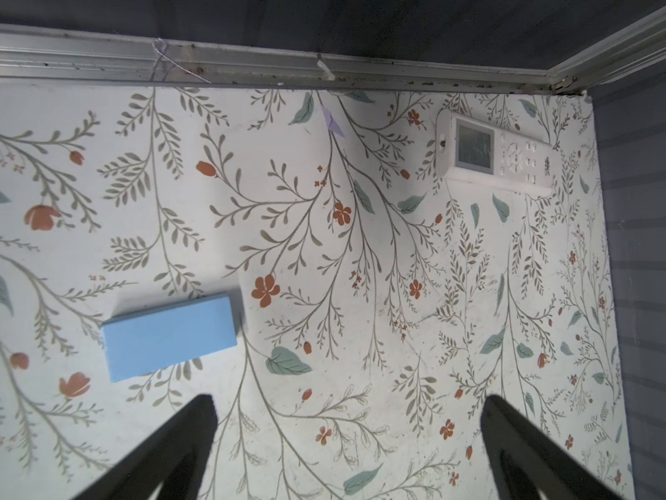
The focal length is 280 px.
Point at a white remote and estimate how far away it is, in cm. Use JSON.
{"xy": [487, 155], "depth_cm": 25.9}
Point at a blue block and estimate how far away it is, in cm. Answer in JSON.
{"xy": [154, 339], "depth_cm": 14.7}
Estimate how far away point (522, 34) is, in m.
0.300
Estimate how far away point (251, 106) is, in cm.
18.4
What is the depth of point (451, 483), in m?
0.258
